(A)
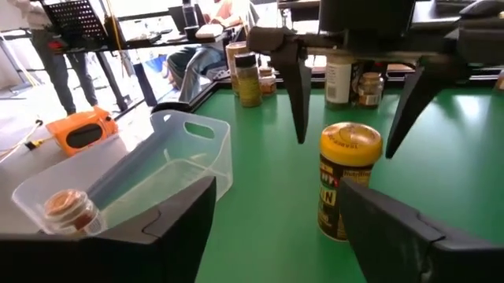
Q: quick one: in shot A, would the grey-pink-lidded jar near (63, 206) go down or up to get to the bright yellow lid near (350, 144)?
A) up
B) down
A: A
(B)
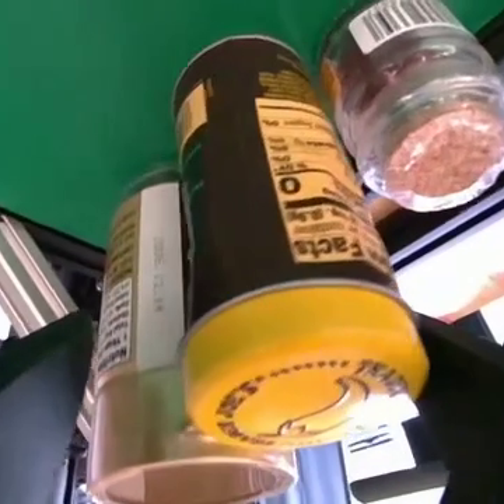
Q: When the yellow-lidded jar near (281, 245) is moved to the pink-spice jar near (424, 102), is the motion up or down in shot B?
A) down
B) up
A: B
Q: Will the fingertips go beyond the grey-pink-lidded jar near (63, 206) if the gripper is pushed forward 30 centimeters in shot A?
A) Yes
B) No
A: A
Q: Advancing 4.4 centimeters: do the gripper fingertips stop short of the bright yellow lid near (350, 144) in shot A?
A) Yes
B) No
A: A
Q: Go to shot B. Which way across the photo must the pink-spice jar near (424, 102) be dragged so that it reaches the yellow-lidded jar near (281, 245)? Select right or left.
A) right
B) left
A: B
